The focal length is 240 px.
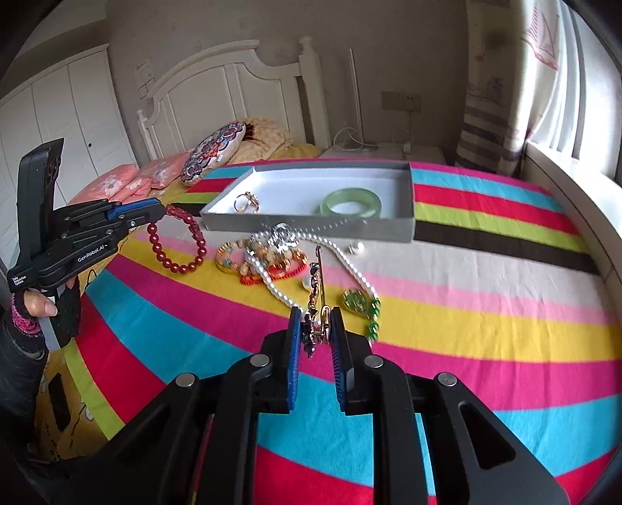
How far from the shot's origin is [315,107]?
959 millimetres

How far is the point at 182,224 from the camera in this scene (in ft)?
1.267

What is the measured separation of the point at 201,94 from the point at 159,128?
0.583 metres

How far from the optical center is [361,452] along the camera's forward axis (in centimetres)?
11.4

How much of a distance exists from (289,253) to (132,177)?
1351 millimetres

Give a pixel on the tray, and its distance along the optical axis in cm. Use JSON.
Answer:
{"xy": [311, 225], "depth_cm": 27.6}

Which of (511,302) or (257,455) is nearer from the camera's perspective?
(257,455)

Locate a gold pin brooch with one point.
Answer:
(315, 287)

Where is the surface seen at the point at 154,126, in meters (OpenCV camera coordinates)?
(-1.234, -1.021, 1.365)

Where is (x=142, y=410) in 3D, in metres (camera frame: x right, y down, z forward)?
(-0.052, 0.046, 0.047)

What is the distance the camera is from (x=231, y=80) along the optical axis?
38.54 inches

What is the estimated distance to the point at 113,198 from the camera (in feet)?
3.036

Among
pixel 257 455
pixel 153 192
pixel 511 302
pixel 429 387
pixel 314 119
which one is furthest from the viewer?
pixel 153 192

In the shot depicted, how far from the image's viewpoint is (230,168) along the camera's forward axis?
57.0 cm

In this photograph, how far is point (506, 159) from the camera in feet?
1.336

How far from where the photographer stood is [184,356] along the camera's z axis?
0.188 meters

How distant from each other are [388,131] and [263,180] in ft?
2.628

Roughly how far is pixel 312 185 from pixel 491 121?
62.9cm

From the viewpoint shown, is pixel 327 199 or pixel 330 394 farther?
pixel 327 199
